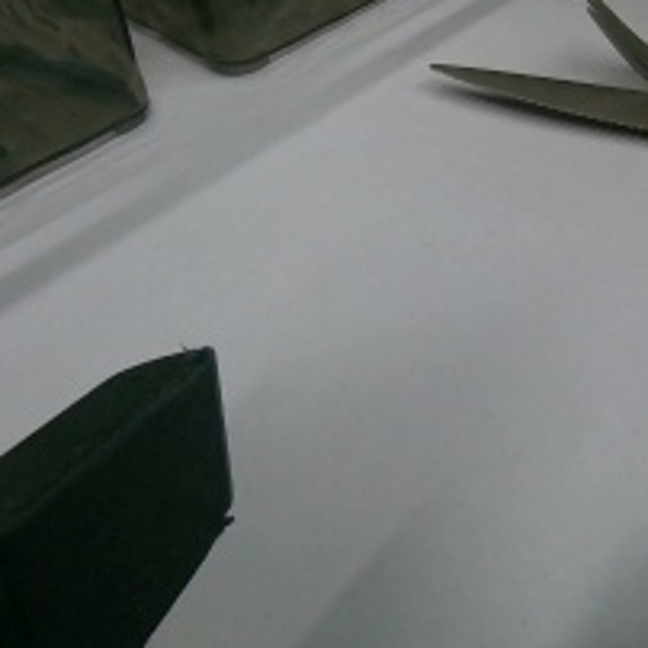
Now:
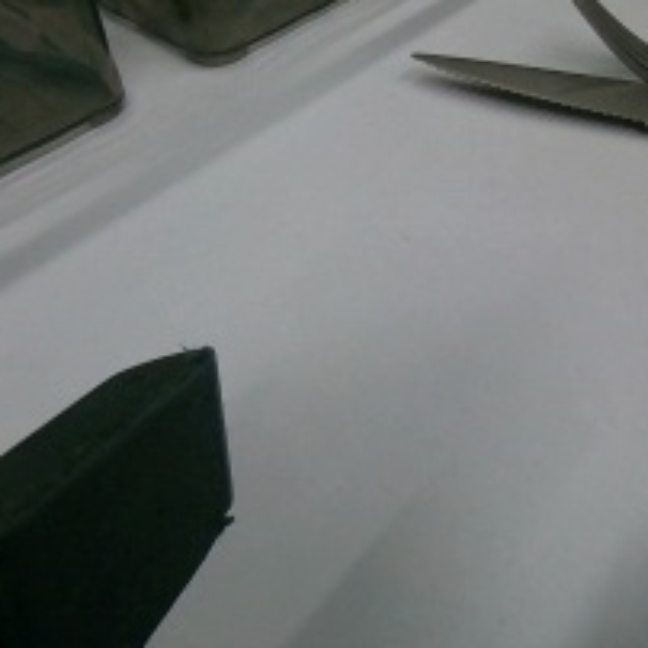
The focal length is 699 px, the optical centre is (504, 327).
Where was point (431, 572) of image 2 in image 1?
[452, 573]
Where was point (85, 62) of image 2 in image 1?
[112, 71]
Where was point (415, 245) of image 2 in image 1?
[433, 251]
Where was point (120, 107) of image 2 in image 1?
[145, 115]
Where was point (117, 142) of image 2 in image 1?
[142, 149]
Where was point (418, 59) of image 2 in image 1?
[435, 69]
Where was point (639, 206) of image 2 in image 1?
out of view
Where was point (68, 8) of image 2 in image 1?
[97, 18]
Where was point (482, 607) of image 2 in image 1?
[502, 608]
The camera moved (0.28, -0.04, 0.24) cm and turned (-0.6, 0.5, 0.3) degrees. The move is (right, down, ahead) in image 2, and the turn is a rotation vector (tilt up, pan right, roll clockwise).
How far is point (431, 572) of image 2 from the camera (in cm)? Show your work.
In image 1: (452, 573)
Lens distortion: small
Corrected for the turn = (452, 573) rotated by (0.6, -0.5, -0.3) degrees = (447, 565)
Disparity in x = 447 - 431 = 16 px
Pixels from centre = 447 - 504 = -57 px
Depth = (focal length * move right - pixels from centre * move ahead) / disparity = (699 * 0.28 - (-57) * 0.24) / 16 = (195.72 - (-13.68)) / 16 = 209.4 / 16 = 13.1 cm
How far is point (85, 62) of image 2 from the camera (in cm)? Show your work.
In image 1: (112, 71)
Lens distortion: small
Corrected for the turn = (112, 71) rotated by (0.6, -0.5, -0.3) degrees = (101, 63)
Disparity in x = 101 - 85 = 16 px
Pixels from centre = 101 - 504 = -403 px
Depth = (focal length * move right - pixels from centre * move ahead) / disparity = (699 * 0.28 - (-403) * 0.24) / 16 = (195.72 - (-96.72)) / 16 = 292.44 / 16 = 18.3 cm
